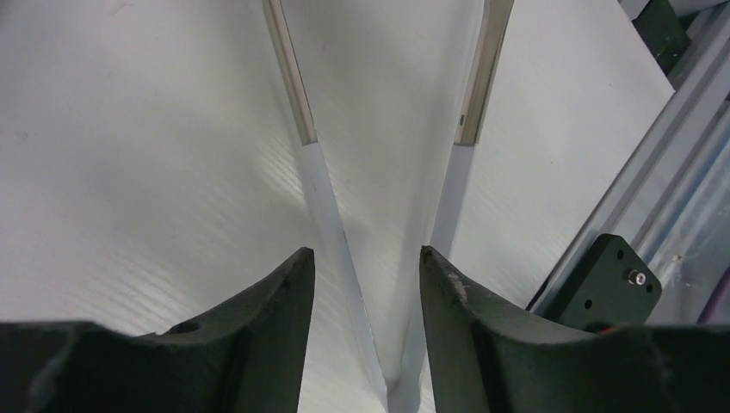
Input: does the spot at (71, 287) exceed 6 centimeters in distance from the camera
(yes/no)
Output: yes
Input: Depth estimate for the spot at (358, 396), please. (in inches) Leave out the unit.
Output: 7.9
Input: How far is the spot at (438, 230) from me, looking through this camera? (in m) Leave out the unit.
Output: 0.206
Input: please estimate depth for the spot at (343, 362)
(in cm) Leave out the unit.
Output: 19.5
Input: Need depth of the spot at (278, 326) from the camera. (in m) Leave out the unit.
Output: 0.089
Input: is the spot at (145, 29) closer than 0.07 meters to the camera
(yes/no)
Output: no
